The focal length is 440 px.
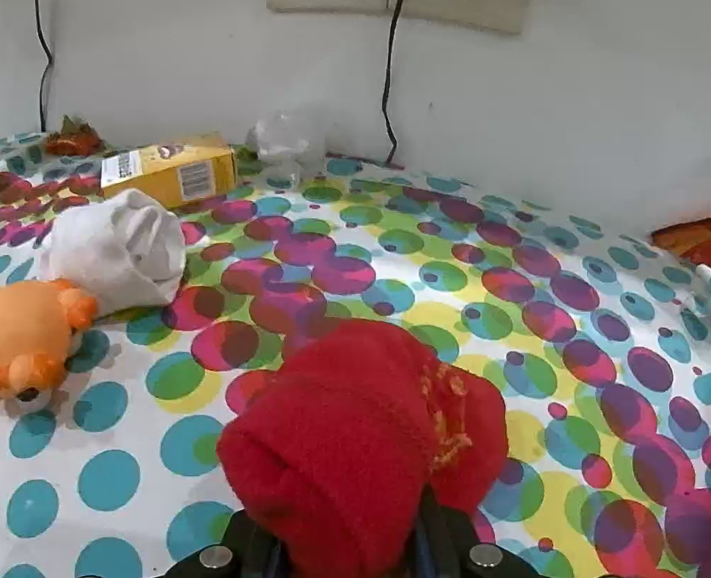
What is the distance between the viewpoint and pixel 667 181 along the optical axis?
24.3 cm

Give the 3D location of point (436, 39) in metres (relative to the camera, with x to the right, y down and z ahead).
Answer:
(0.051, -0.164, 0.246)

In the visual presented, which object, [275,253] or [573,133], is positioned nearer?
[275,253]

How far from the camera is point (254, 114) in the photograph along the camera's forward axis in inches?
12.36

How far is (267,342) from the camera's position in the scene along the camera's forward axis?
17.3cm

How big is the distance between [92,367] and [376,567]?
146mm

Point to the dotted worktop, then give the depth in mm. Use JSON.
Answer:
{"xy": [599, 379], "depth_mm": 166}

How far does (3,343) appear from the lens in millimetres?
119

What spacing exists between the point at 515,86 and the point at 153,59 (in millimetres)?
278

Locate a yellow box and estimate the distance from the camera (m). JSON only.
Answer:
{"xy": [172, 170], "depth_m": 0.243}

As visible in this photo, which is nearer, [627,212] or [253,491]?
[253,491]

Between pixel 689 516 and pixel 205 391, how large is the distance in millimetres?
195

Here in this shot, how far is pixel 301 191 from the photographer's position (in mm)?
274

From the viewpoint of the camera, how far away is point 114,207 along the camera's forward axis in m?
0.155

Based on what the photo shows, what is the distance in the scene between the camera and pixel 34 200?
0.282 meters

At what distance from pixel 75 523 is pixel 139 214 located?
121mm

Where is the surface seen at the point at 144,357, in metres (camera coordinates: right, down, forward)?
(-0.087, 0.026, 0.164)

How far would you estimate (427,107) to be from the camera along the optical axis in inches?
10.91
